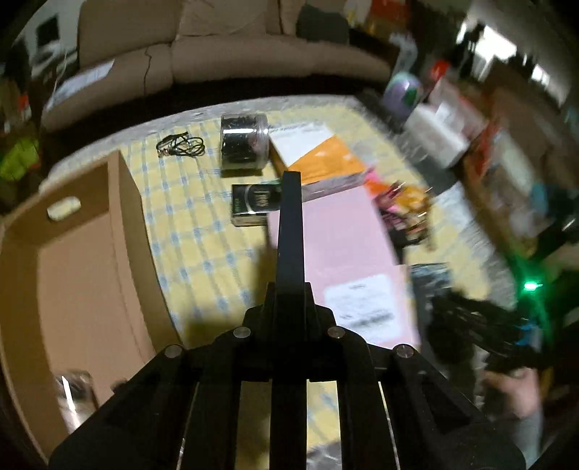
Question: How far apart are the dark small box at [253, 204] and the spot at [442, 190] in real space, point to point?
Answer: The segment joining the dark small box at [253, 204] and the spot at [442, 190] has a length of 42.9 centimeters.

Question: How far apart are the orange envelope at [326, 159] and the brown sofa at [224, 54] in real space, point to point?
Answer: The segment joining the orange envelope at [326, 159] and the brown sofa at [224, 54] has a length of 77.3 centimeters.

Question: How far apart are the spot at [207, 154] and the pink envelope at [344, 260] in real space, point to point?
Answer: The segment joining the spot at [207, 154] and the pink envelope at [344, 260] has a length of 26.3 centimeters.

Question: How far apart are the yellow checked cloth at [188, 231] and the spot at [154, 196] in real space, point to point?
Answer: The segment joining the yellow checked cloth at [188, 231] and the spot at [154, 196] has a length of 8.3 centimeters.

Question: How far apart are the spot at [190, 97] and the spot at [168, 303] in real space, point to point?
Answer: The segment joining the spot at [190, 97] and the spot at [168, 303] has a length of 84.7 centimeters.

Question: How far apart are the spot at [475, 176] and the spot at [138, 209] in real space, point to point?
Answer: The segment joining the spot at [475, 176] and the spot at [138, 209] has a length of 64.5 centimeters.

